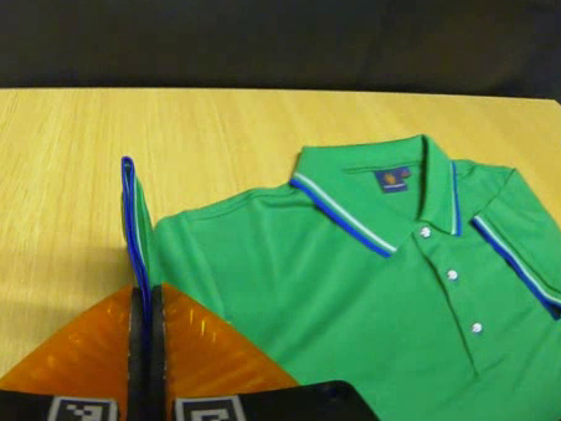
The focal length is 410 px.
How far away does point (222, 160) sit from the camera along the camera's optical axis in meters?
0.300

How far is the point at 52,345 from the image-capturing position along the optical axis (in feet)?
0.314

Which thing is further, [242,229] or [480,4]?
[480,4]

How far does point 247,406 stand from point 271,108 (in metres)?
0.330

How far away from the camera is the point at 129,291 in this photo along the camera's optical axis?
0.455 ft

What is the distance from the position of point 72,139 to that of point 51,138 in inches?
0.71

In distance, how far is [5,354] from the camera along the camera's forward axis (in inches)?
6.09

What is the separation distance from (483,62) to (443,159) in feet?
0.779

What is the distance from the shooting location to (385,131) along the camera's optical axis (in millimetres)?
383

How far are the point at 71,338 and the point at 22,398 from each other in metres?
0.040

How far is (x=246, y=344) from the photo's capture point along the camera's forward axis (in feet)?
0.374

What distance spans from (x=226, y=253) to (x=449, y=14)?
0.398m

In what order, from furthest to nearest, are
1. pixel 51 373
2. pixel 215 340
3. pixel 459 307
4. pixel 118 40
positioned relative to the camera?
pixel 118 40, pixel 459 307, pixel 215 340, pixel 51 373

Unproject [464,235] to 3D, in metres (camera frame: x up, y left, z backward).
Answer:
(-0.030, -0.152, -0.299)

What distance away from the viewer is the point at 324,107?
0.389 meters

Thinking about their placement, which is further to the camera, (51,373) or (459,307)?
(459,307)

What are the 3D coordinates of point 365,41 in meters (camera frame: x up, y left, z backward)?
(0.197, -0.103, -0.391)

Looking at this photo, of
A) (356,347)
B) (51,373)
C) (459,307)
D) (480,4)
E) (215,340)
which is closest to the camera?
(51,373)

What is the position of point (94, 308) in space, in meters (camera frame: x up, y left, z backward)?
(-0.041, 0.060, -0.123)

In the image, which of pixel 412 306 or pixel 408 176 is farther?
pixel 408 176

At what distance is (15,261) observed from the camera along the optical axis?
0.192 meters

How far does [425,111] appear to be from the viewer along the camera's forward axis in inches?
16.96

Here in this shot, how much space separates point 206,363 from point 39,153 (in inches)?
9.54
